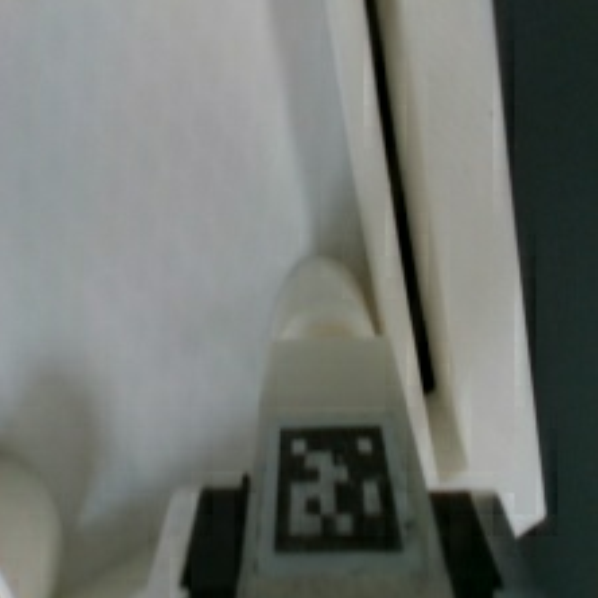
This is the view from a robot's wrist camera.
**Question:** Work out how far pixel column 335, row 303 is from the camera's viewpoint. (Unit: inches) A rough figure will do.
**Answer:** Somewhere near 4 in.

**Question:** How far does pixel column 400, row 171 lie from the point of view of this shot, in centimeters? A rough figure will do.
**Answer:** Approximately 12 cm.

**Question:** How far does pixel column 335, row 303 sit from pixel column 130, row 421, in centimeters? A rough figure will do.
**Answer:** Close to 8 cm.

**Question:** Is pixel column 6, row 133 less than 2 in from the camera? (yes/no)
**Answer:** no

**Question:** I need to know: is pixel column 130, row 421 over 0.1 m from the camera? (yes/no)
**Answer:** yes

